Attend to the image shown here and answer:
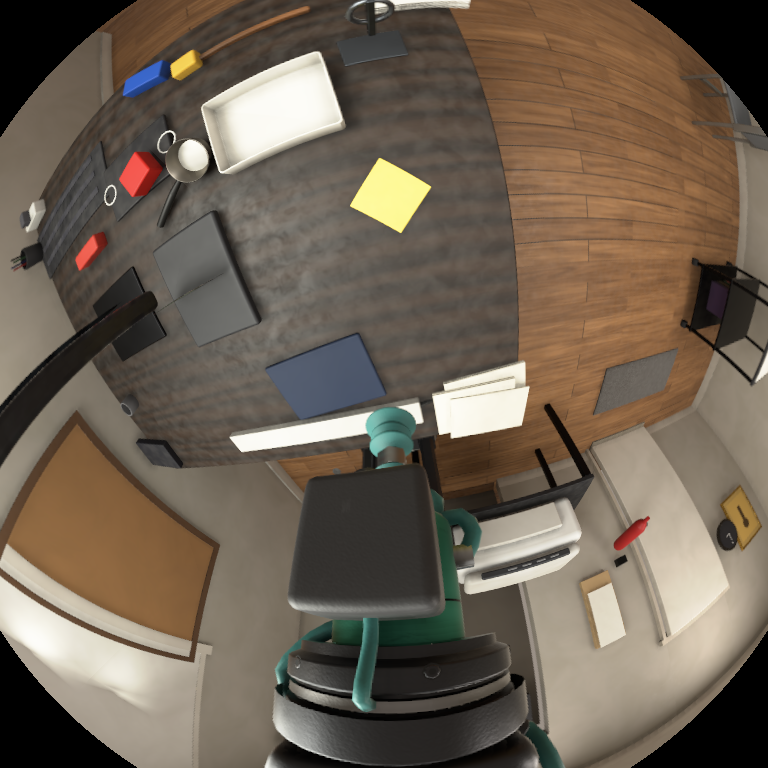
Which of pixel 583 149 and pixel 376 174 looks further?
pixel 583 149

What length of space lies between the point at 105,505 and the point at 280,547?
4.837 feet

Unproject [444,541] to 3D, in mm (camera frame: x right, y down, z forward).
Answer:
(19, 48, 73)

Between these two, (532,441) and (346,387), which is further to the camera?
(532,441)

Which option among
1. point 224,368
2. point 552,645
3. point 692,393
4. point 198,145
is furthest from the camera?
point 692,393

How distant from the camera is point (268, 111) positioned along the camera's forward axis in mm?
323

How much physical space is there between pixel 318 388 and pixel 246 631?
5.740 feet

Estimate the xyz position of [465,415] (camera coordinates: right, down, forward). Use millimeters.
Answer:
(238, 92, 775)

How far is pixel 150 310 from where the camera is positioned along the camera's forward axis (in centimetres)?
35.1

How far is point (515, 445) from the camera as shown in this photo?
81.38 inches

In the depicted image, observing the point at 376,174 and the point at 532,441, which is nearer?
the point at 376,174

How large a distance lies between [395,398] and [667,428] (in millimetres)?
3482

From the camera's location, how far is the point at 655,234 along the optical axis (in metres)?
0.97

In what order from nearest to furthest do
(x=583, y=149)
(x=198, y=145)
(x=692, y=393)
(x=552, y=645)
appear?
(x=198, y=145)
(x=583, y=149)
(x=552, y=645)
(x=692, y=393)

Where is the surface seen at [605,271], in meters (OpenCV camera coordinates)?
(1.345, -0.683, 1.189)

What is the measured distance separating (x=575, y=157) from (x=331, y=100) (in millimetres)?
1350

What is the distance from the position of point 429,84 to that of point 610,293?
1.66 m

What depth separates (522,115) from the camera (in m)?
0.74

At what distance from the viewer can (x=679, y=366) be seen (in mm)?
1589

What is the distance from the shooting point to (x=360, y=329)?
644mm

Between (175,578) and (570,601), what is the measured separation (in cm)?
254.2

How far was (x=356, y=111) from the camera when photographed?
1.136ft

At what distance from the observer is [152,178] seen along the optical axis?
337 millimetres
